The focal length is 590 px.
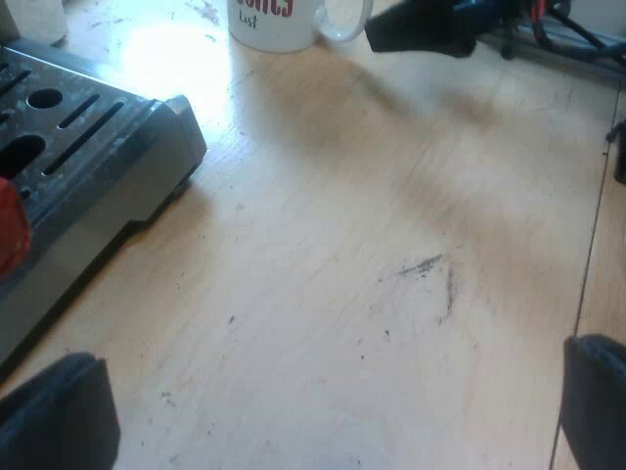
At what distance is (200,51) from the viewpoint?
0.464m

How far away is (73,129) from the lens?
12.38 inches

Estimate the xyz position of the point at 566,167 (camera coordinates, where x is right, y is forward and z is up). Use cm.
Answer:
(17.3, 42.0, 5.8)

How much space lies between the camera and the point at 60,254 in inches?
10.91

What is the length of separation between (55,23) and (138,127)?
193mm

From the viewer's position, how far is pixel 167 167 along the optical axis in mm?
339

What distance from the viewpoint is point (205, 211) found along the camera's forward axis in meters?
0.359

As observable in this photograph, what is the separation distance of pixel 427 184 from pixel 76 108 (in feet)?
0.716

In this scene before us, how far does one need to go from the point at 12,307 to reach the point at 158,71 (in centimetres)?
24.2

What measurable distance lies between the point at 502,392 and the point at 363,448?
0.260 feet

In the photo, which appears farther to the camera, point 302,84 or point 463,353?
point 302,84

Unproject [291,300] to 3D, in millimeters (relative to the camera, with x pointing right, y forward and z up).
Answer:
(-16, 324, -28)

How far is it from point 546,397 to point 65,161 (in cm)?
27.2

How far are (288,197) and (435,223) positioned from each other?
0.094 m

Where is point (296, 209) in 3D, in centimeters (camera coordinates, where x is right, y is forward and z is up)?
(-1.5, 36.9, 2.5)

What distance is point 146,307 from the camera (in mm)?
311

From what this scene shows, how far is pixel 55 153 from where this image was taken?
0.302m

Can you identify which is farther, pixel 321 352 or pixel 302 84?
pixel 302 84

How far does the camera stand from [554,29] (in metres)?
0.487

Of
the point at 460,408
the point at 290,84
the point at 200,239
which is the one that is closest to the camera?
the point at 460,408

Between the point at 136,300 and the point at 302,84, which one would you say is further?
the point at 302,84

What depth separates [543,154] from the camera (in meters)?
0.427

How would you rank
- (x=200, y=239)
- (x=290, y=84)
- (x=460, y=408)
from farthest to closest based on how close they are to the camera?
1. (x=290, y=84)
2. (x=200, y=239)
3. (x=460, y=408)
